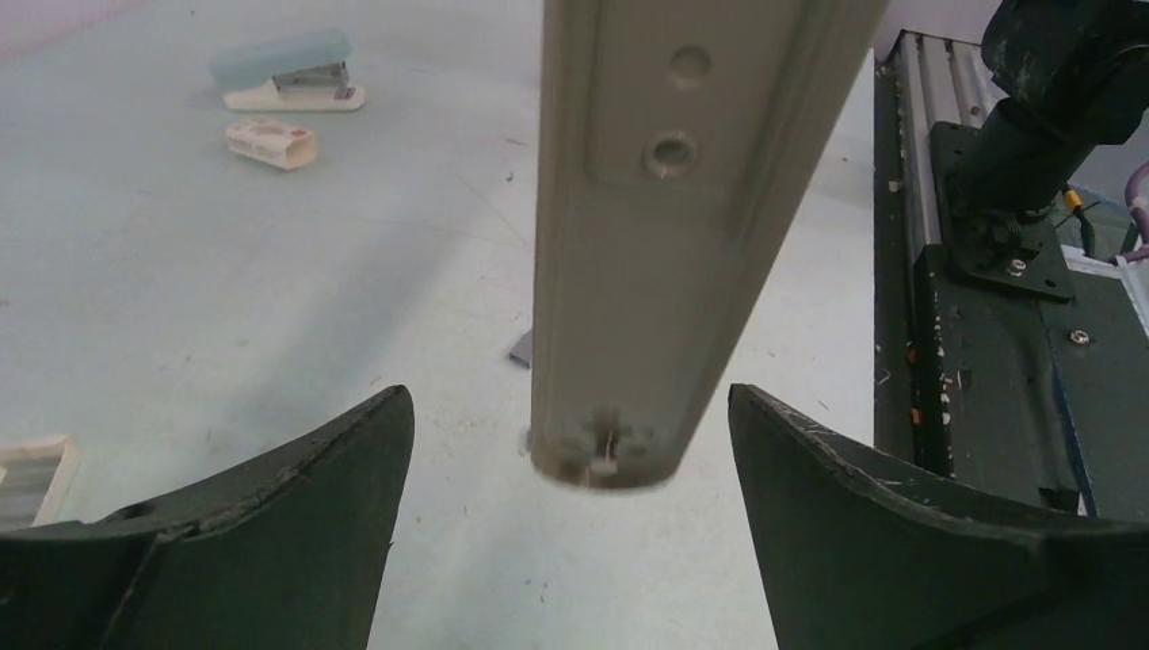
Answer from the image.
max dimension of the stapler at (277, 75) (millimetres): 95
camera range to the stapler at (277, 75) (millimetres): 437
